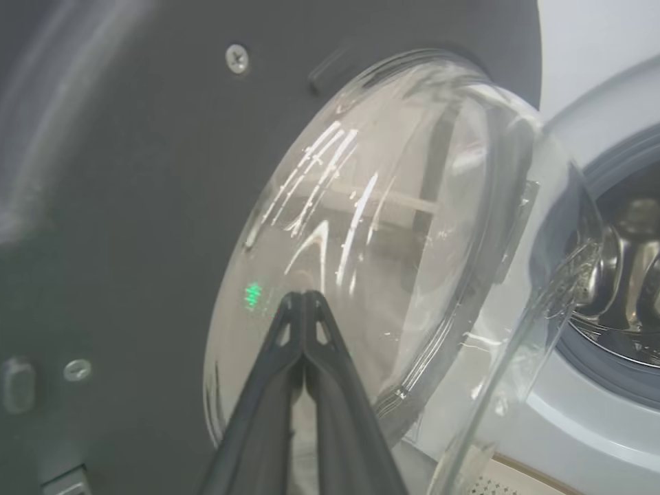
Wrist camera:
[request] How far is the point at (631, 428) from me, looking through this camera in mm?
[reply] 426
[request] Tell me the distance from the viewpoint to the point at (588, 69). Answer in mm.
[reply] 321
[request] Identify whichever of the point at (551, 443) and the point at (577, 125) lies farther from the camera.
[reply] point at (551, 443)
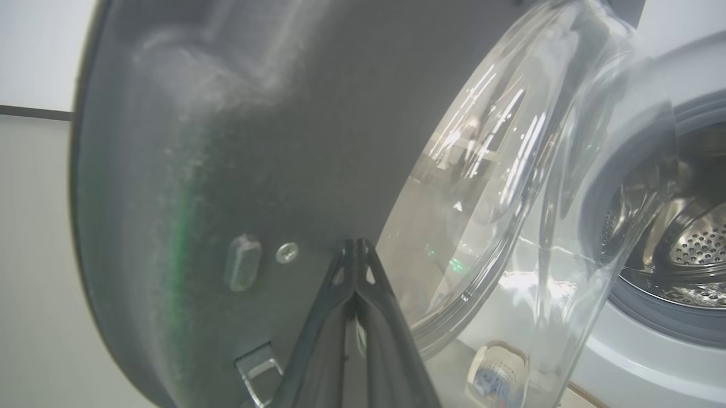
[request] How far is the point at (654, 379) from me, looking through this camera in mm?
[reply] 386
[request] Tell me the distance from the viewpoint to the point at (605, 324). Answer in mm.
[reply] 419
